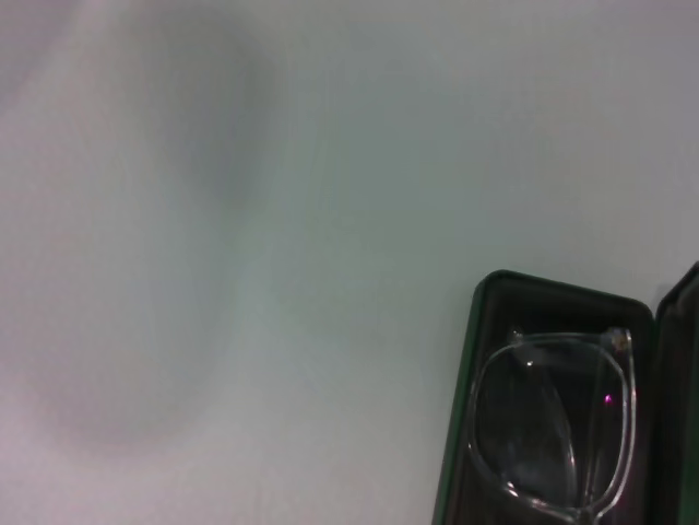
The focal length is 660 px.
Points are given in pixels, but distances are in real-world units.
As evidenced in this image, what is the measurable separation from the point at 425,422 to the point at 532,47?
16.7 centimetres

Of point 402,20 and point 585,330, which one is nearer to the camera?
point 585,330

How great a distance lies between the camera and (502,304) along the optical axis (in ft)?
0.81

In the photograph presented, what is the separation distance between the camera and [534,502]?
227 mm

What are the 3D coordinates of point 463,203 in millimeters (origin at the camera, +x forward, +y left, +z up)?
(270, -44, 25)

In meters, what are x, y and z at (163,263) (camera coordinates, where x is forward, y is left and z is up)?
(0.256, 0.075, 0.000)

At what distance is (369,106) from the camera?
27.9 cm

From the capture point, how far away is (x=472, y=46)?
0.29m

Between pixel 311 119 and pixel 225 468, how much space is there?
142mm

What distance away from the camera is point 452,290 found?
0.26 metres

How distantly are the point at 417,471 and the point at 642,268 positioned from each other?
0.397 ft

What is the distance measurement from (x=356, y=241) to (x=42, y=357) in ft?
0.41

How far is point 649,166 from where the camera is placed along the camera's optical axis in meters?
0.28

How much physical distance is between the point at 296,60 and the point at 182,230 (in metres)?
0.09

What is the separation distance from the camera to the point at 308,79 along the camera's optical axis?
0.922ft

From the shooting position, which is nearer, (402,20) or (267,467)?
(267,467)

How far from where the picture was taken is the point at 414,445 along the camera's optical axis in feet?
0.80

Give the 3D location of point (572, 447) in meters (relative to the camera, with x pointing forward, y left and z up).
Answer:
(0.231, -0.075, -0.064)

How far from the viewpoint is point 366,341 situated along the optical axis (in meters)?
0.25

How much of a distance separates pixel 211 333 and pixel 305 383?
40 millimetres
